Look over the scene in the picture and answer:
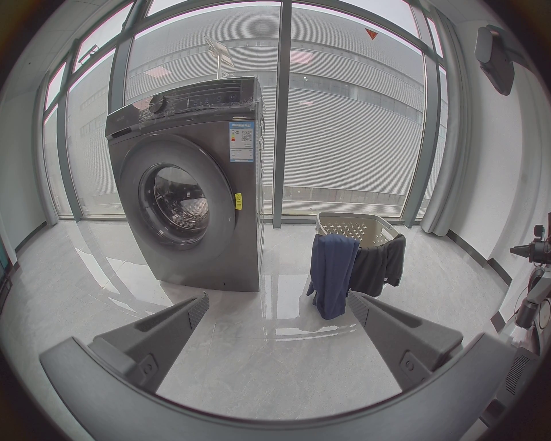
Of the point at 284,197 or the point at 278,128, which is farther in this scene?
the point at 284,197

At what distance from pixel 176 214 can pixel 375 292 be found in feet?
3.076

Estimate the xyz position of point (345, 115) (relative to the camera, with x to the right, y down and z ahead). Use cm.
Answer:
(56.6, -84.3, 97.7)

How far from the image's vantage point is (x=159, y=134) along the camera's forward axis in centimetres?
32.2

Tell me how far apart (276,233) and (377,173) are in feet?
3.619

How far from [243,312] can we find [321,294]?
349mm

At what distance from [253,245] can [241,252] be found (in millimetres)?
63

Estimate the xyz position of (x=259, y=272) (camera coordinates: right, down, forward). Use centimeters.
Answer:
(-6.8, 22.8, 63.6)

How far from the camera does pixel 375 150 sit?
43.55 inches

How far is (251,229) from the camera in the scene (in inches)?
19.87

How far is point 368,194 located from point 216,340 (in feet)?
5.244

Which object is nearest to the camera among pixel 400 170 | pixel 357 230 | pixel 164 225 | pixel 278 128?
pixel 164 225

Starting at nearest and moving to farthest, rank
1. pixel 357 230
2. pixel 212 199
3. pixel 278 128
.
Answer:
pixel 212 199
pixel 357 230
pixel 278 128

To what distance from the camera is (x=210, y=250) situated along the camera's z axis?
497mm

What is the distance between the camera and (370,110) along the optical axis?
3.095ft

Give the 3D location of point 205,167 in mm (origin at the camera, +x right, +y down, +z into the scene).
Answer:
(-188, -142, 366)

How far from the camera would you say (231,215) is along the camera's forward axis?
0.431 metres

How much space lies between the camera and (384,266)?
50.8 cm

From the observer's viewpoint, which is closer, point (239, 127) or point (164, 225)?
point (239, 127)

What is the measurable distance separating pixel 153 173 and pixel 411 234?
6.602 ft

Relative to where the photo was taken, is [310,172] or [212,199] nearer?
[212,199]

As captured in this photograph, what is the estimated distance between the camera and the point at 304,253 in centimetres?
97.9

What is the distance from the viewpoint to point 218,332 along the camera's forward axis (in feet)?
1.638
